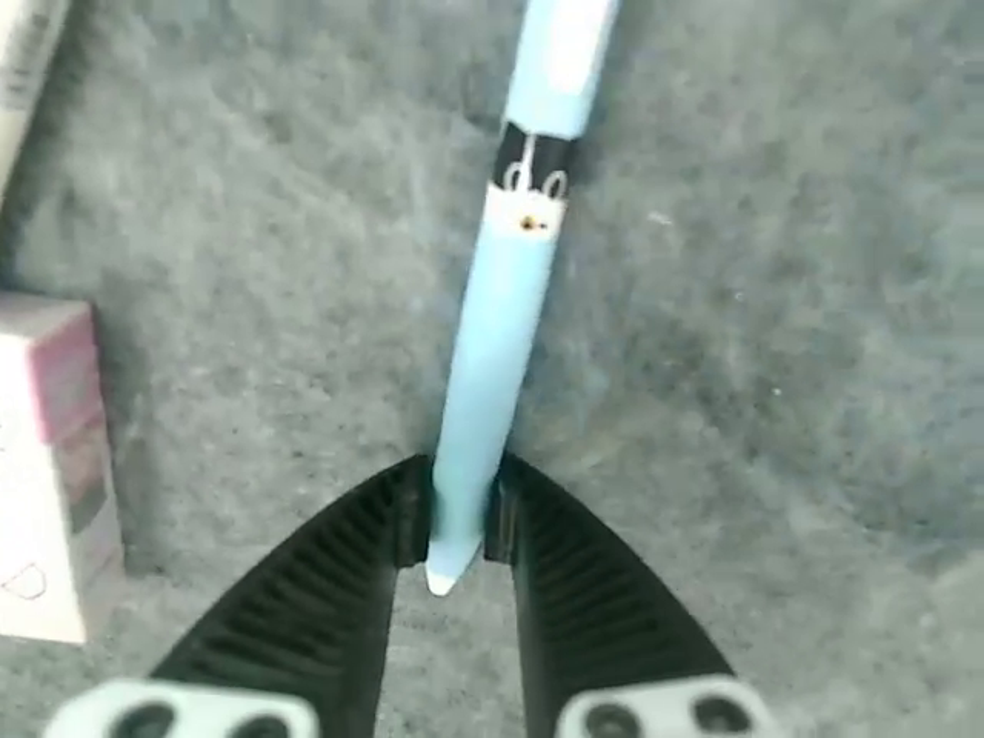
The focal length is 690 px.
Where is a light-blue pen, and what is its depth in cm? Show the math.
Position in the image: (500, 331)
Edges: (467, 282), (543, 302)
Size in pixels = √((543 − 467)² + (302 − 282)²) = 79 px
True size ≈ 1.1 cm
Distance = focal length × true size ÷ size in pixels = 690 × 1.1 ÷ 79 = 9.6 cm
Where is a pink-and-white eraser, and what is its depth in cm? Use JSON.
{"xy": [54, 462], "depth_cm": 10.4}
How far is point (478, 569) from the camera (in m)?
0.127
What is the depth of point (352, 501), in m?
0.109
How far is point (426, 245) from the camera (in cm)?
10.3
